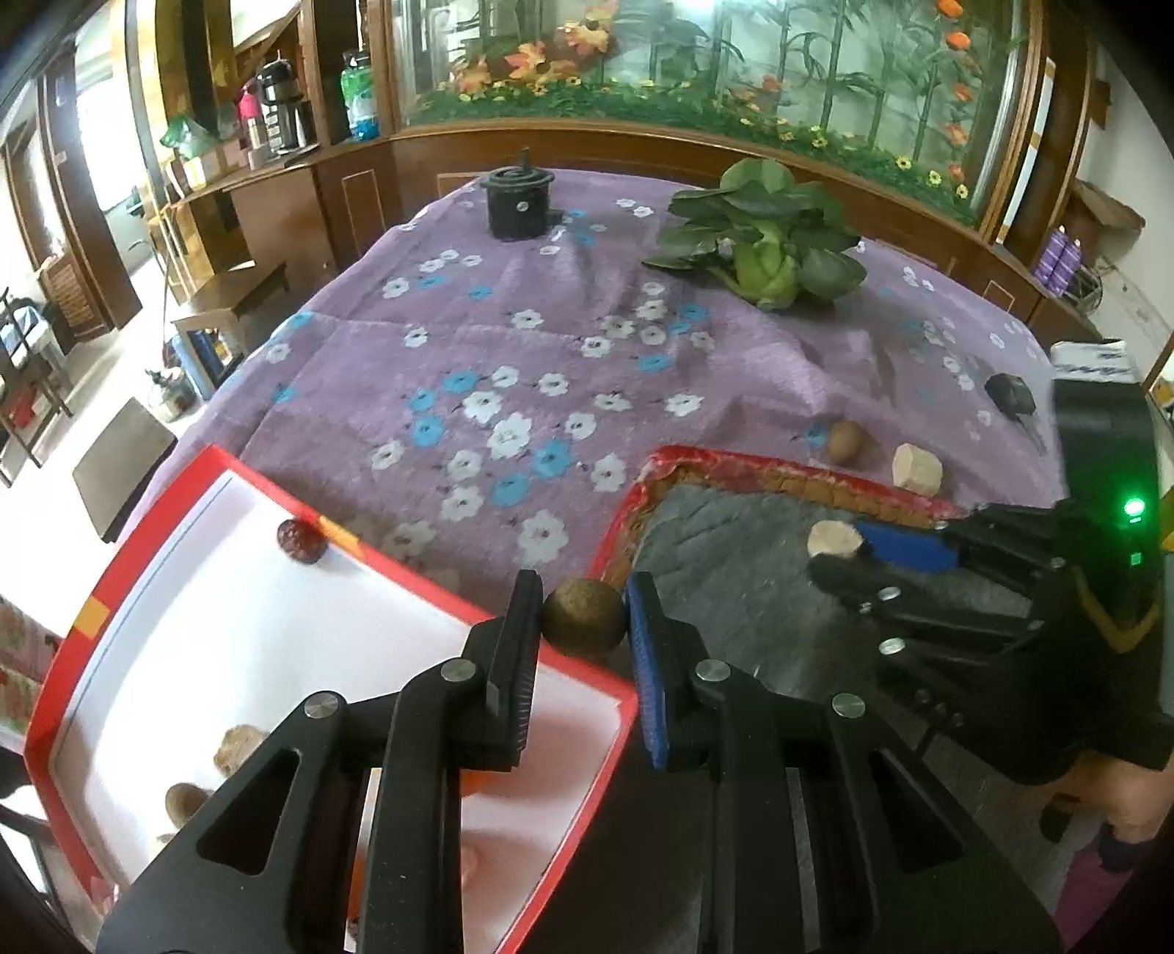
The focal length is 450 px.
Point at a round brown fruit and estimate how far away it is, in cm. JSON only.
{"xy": [584, 617], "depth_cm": 10.9}
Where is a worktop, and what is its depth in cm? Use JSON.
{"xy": [514, 353], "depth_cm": 28.3}
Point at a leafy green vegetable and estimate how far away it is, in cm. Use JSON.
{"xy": [764, 235], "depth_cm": 28.9}
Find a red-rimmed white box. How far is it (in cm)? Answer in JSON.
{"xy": [243, 646], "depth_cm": 15.4}
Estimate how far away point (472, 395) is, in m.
0.26
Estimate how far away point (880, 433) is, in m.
0.23
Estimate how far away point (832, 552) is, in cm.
17.8
